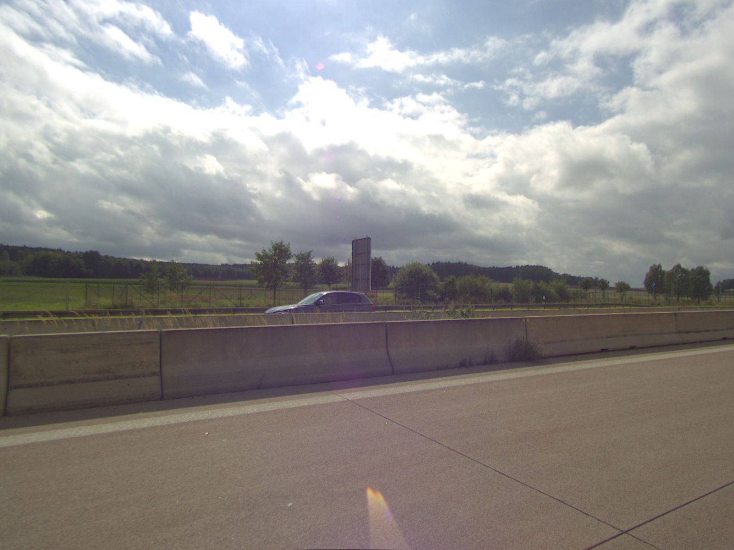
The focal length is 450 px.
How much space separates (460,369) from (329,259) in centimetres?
5917

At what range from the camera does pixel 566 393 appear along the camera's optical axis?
20.2 ft

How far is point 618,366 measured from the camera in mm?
8233

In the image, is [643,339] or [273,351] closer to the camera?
[273,351]

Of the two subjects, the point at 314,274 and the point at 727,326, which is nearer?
the point at 727,326

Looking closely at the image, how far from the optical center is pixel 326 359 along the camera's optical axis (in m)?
6.87

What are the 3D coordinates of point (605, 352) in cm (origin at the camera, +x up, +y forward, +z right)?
(-158, 979, 505)

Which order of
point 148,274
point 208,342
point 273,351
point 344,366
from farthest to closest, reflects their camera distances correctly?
point 148,274
point 344,366
point 273,351
point 208,342

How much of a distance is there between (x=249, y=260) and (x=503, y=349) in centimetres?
5029

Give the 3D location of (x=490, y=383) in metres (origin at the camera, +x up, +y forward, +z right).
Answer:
(-1.52, 6.68, 1.80)

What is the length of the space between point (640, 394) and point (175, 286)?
4919 centimetres

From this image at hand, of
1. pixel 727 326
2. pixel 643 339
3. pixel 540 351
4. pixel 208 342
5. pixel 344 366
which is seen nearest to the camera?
pixel 208 342

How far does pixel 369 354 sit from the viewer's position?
7268 mm

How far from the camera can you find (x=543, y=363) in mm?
8339

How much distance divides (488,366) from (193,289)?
44152 mm

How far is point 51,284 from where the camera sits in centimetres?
2833

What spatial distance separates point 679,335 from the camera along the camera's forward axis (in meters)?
12.5

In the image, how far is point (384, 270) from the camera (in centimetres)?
7725

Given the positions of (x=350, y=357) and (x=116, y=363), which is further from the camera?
(x=350, y=357)

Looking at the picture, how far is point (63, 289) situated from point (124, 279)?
12.1 feet

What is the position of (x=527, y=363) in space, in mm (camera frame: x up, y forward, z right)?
(-1530, 8263, 2878)

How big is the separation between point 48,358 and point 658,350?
11.4 metres

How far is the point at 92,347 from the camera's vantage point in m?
5.27
